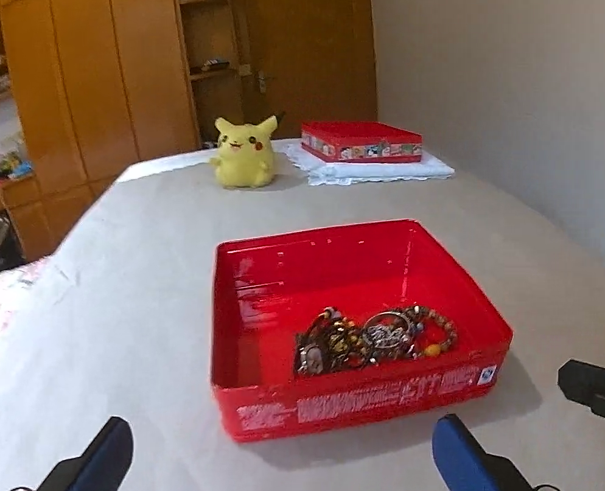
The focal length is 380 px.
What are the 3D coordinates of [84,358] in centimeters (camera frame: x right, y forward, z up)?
(-25.1, 36.2, -12.1)

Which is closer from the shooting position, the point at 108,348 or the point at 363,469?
the point at 363,469

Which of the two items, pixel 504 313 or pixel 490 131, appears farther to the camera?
pixel 490 131

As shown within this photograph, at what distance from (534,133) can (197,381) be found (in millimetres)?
1453

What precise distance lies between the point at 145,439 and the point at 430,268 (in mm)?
357

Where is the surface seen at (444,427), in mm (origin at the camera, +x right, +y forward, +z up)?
(45, 100, -55)

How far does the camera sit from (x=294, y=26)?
2419 millimetres

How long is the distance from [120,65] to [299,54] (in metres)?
1.286

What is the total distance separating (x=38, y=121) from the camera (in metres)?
1.806

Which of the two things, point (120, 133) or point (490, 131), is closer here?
point (490, 131)

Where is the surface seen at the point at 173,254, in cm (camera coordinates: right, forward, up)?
(-19.9, 55.7, -1.0)

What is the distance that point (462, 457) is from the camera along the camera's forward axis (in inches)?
3.33

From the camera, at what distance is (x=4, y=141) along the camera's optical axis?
2.245m

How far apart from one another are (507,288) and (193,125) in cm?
202.7

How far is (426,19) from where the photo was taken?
175.1 cm

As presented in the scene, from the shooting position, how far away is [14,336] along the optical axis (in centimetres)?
40.3

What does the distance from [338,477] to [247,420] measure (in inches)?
3.20

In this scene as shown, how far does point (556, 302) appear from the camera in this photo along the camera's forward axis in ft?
1.310

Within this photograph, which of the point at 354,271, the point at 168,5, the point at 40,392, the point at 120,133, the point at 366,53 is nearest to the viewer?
the point at 40,392

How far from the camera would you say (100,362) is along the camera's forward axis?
13.93 inches

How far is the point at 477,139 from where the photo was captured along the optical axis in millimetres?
1611

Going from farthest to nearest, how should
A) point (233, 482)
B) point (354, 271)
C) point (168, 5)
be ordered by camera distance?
1. point (168, 5)
2. point (354, 271)
3. point (233, 482)

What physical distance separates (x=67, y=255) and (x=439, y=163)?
0.850 meters
